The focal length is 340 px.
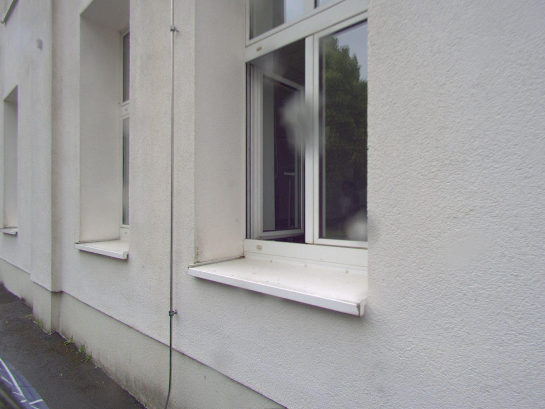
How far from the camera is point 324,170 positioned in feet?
5.87

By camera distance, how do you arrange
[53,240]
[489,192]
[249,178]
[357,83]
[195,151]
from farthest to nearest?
[53,240]
[249,178]
[195,151]
[357,83]
[489,192]

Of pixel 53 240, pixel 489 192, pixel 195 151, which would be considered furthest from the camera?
pixel 53 240

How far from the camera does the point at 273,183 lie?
2476mm

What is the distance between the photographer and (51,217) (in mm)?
3748

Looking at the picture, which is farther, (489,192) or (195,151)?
(195,151)

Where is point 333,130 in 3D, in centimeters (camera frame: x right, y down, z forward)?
(33, -39, 183)

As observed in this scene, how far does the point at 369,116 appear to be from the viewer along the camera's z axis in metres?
1.26

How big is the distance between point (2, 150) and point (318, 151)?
6669 mm

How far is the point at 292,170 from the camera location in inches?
108

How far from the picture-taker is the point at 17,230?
17.5 feet

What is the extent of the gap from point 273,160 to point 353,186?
82cm

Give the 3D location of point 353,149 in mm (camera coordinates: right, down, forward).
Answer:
(431, -282, 1801)

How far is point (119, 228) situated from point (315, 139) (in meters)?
2.71

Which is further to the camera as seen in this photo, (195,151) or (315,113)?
(195,151)

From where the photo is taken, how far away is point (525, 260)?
4.74 meters

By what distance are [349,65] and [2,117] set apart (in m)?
7.19

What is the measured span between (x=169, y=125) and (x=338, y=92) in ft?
3.80

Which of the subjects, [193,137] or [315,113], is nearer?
[315,113]

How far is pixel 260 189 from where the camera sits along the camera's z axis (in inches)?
94.1

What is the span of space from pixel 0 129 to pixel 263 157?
21.0 feet

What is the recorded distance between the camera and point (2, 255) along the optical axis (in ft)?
19.9

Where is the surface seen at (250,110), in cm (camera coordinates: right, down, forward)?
(-15, -63, 234)
